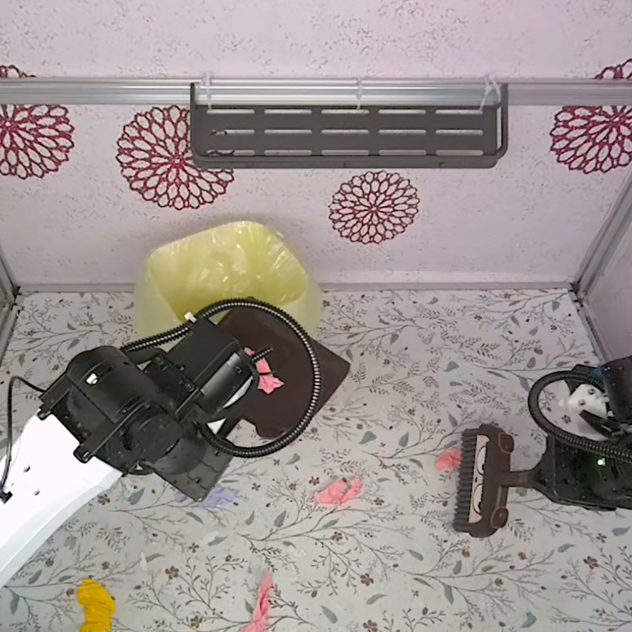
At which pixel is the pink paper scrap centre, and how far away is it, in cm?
(342, 490), 94.6 cm
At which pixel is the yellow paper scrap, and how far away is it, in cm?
(99, 607), 83.4 cm
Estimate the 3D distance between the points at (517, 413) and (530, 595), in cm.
31.1
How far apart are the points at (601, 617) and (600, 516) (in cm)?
15.6
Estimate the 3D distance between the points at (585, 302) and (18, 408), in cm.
114.5
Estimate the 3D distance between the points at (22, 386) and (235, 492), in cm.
43.9
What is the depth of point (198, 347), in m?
0.492
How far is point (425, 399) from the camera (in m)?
1.073
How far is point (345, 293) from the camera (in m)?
1.234
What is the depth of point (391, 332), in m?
1.169
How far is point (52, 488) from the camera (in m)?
0.408
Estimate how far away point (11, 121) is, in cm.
99.2
